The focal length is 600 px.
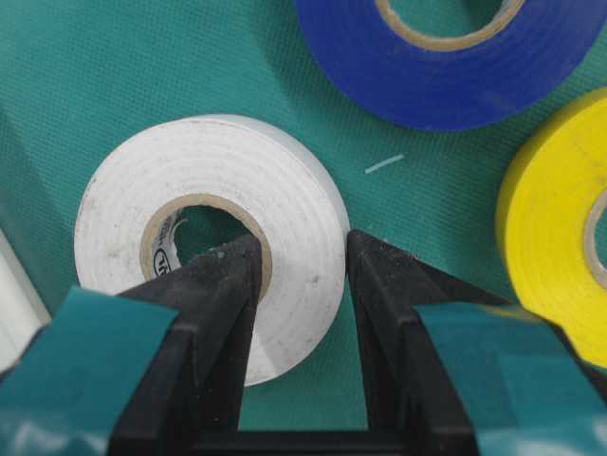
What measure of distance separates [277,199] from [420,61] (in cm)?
4.9

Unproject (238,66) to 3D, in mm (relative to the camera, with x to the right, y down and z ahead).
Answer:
(-18, -47, 174)

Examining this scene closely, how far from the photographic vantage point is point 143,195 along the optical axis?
0.523 ft

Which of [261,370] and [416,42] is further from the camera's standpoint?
[261,370]

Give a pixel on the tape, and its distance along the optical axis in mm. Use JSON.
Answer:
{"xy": [204, 229], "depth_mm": 186}

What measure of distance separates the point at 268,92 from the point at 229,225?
0.135 feet

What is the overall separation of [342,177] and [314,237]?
0.03 meters

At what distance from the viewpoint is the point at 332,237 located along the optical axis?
0.16 metres

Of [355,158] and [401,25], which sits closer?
[401,25]

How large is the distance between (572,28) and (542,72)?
0.038 feet

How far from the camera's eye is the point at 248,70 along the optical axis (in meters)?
0.17

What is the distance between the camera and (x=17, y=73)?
7.31 inches

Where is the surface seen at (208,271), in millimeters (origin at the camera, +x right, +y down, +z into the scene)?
(-17, 7, 113)

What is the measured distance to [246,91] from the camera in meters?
0.17

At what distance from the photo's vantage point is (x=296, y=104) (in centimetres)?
17.3

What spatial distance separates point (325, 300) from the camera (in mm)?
161

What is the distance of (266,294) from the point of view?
16.1 centimetres
